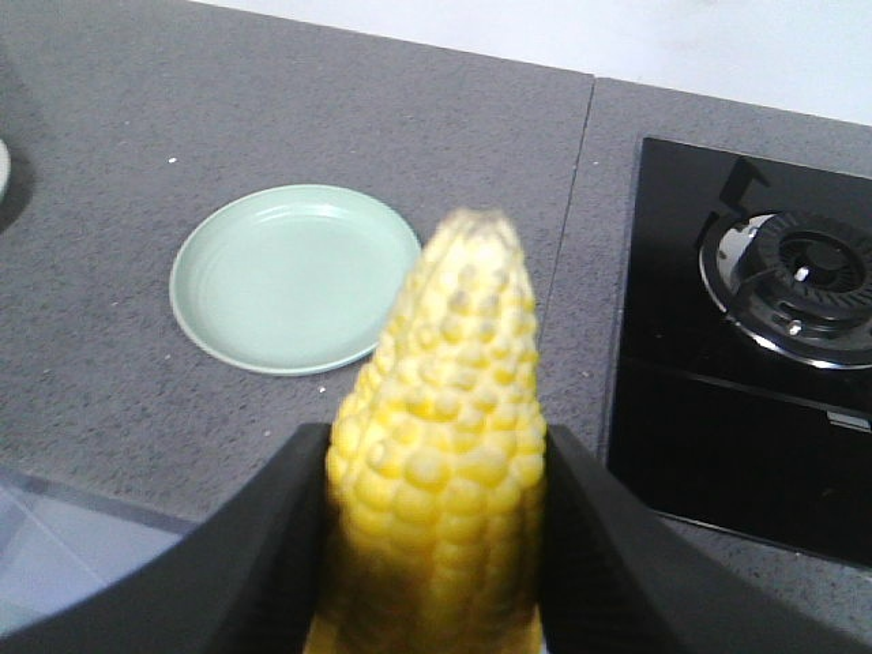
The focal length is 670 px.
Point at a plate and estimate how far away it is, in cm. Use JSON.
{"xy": [286, 282], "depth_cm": 55.9}
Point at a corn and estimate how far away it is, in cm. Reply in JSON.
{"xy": [438, 463], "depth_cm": 9.5}
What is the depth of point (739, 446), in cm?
48.4
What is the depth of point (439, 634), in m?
0.098
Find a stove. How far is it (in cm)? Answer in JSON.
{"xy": [740, 435], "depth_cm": 49.0}
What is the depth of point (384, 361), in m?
0.104
